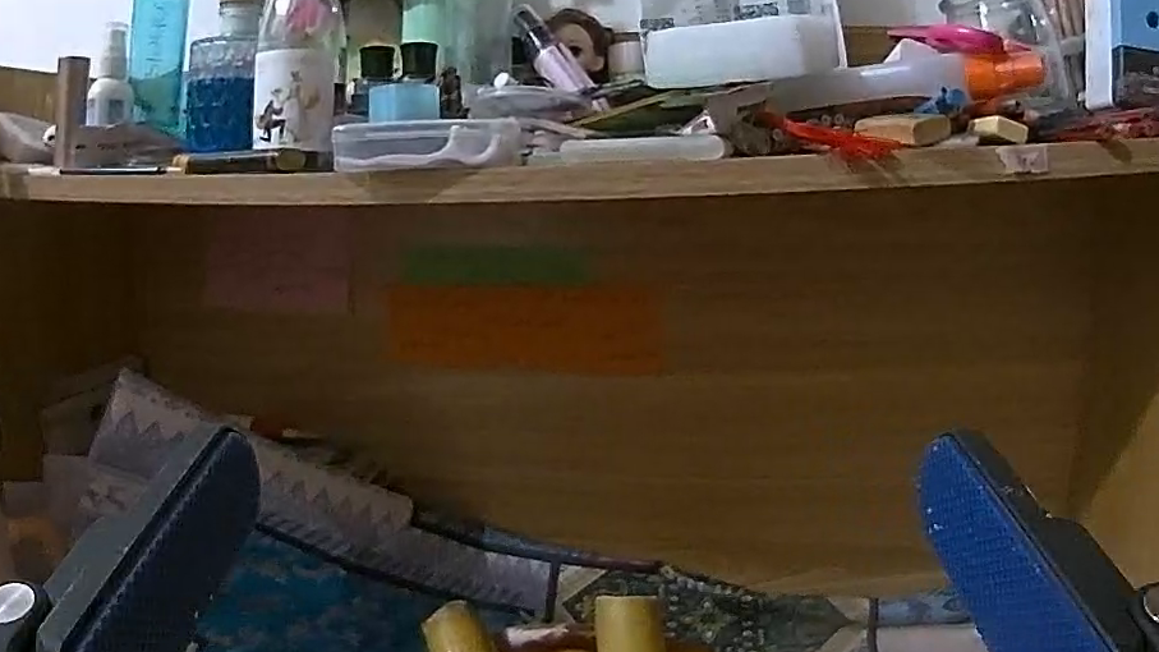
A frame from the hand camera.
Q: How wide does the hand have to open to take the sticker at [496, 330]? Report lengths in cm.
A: Approx. 6.3 cm
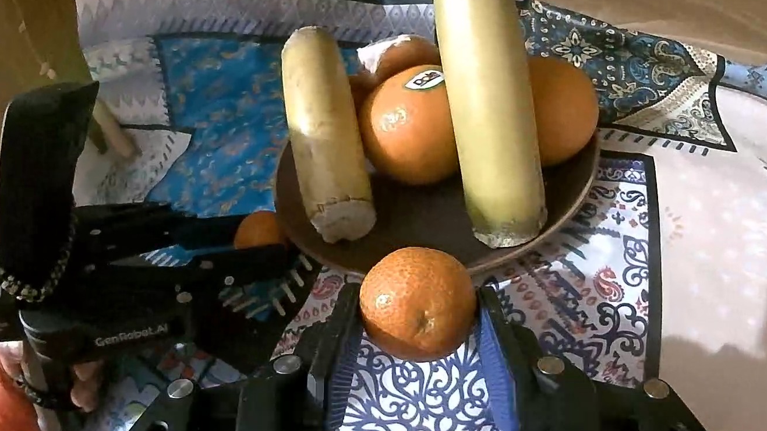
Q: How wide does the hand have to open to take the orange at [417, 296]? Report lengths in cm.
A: Approx. 3.4 cm
